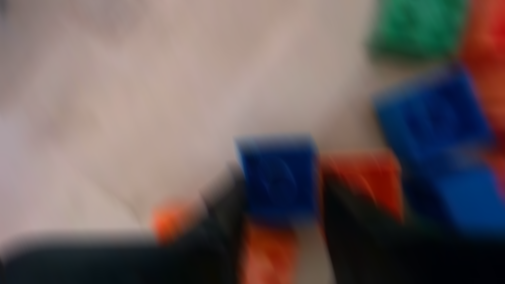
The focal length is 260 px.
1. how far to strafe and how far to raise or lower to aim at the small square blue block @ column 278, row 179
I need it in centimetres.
Left 0.1 cm; up 0.8 cm
